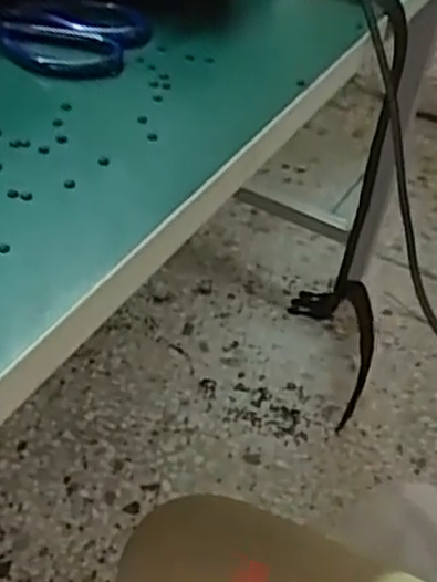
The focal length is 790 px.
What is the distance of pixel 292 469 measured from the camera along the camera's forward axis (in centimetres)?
110.7

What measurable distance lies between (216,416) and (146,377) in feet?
0.425

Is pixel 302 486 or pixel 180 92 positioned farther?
pixel 302 486

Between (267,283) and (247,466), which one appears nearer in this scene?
(247,466)

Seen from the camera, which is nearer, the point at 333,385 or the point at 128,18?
the point at 128,18

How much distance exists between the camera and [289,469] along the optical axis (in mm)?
1106

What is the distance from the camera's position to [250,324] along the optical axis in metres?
1.318

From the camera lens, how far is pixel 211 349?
1267 millimetres

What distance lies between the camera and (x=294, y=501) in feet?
3.501

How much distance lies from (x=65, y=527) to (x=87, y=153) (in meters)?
0.772

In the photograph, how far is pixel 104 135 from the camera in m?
0.354

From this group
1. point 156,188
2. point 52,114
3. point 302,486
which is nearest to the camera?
point 156,188

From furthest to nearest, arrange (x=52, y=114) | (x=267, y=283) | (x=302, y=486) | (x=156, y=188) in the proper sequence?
1. (x=267, y=283)
2. (x=302, y=486)
3. (x=52, y=114)
4. (x=156, y=188)

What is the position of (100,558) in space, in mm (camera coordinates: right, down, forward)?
(-150, 337, 981)

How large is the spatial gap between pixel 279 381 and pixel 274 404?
1.84 inches

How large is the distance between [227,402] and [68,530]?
1.015 ft

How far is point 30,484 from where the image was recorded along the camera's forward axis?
1.048m

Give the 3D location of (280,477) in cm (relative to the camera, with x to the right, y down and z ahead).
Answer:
(8.7, 26.3, 109.5)

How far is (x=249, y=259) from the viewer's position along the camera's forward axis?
4.721ft

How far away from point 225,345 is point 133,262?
985mm

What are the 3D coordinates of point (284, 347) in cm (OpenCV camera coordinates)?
(10.8, 9.3, 128.0)

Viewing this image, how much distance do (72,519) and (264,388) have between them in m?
0.360

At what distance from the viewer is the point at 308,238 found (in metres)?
1.460
